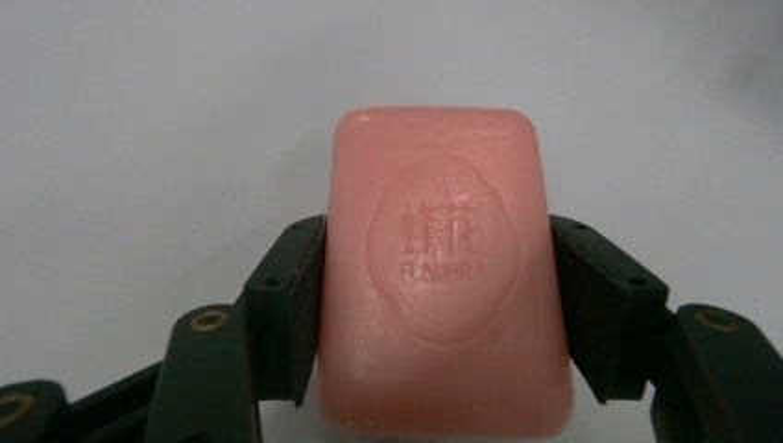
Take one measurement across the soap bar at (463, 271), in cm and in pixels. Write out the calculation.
True size ≈ 4.7 cm
Edge pixels: (325, 270), (554, 273)
Size in the image = √((554 − 325)² + (273 − 270)²) = 229 px
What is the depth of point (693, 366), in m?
0.057
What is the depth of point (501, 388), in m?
0.072
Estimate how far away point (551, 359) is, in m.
0.075
